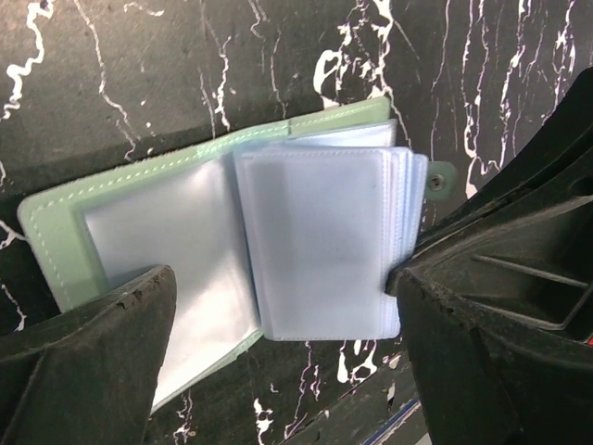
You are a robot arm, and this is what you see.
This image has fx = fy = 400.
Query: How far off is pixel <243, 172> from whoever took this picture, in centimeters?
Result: 15.0 cm.
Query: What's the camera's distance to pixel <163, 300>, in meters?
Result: 0.133 m.
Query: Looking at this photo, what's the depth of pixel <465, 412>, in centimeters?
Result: 9.1 cm.
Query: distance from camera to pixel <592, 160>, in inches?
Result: 5.8 in.
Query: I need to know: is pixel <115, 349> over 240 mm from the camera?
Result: No.
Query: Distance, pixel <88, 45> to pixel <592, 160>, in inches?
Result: 7.0 in.
